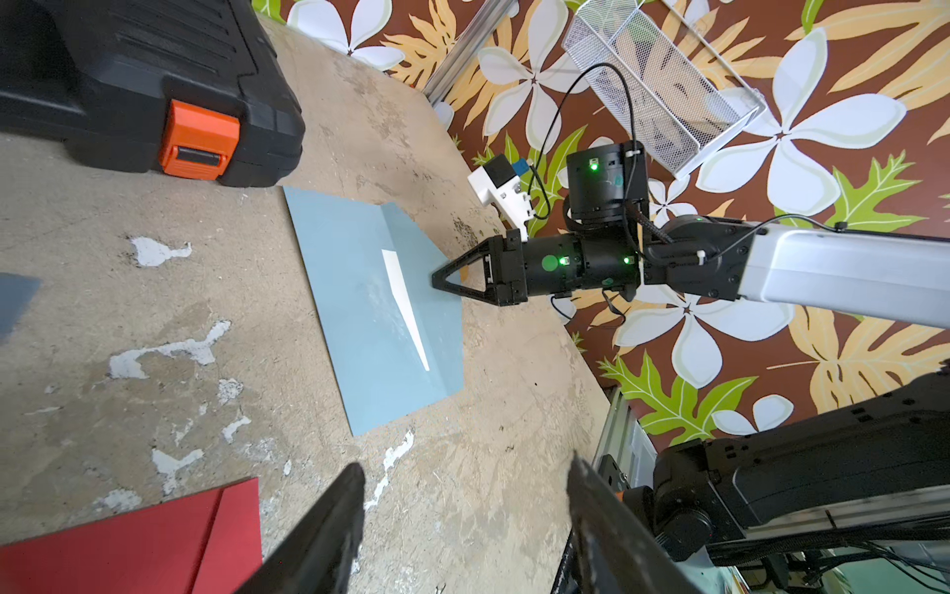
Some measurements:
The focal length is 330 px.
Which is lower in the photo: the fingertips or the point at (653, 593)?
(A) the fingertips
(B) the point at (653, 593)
B
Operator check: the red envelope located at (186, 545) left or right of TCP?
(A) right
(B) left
B
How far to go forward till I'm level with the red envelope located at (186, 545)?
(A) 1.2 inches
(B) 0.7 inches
A
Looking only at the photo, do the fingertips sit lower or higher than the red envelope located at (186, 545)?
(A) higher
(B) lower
A
